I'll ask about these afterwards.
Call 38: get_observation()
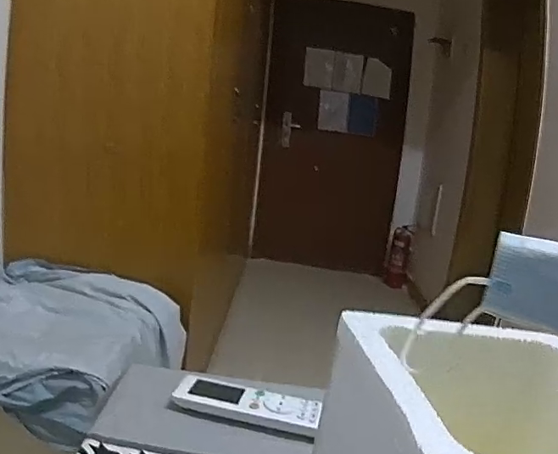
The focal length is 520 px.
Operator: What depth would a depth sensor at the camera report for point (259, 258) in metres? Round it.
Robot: Approximately 4.0 m
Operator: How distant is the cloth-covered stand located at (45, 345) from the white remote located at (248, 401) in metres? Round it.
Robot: Approximately 0.7 m
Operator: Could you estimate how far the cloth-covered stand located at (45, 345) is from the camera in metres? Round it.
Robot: Approximately 1.0 m
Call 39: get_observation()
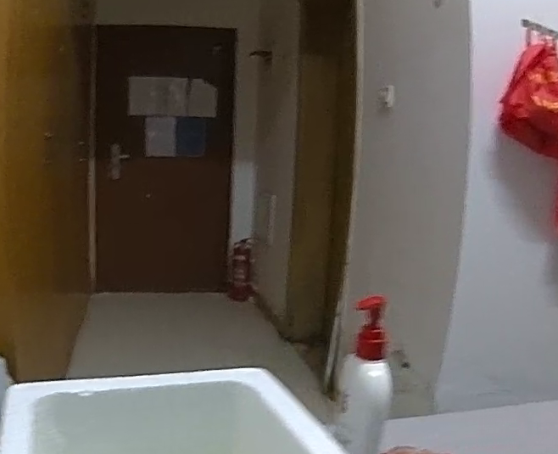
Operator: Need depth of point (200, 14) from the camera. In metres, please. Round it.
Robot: Approximately 3.7 m
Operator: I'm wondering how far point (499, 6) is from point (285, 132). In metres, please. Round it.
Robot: Approximately 1.9 m
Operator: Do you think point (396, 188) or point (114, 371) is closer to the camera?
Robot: Point (396, 188)
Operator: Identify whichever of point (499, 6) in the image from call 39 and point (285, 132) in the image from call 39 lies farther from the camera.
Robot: Point (285, 132) in the image from call 39
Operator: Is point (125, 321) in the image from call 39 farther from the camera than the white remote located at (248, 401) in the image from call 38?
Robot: Yes
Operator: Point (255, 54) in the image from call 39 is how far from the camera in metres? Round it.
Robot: Approximately 3.6 m
